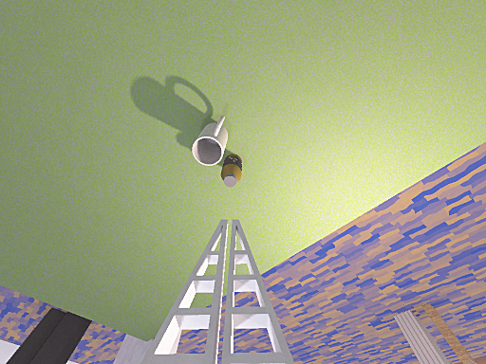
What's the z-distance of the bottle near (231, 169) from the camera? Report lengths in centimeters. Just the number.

47.8

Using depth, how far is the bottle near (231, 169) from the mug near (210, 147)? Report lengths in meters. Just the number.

0.097

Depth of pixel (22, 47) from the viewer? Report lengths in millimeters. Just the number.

434

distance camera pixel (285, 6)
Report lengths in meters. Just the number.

0.388

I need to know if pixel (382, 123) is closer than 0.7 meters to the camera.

yes

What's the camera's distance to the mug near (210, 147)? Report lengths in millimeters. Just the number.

523

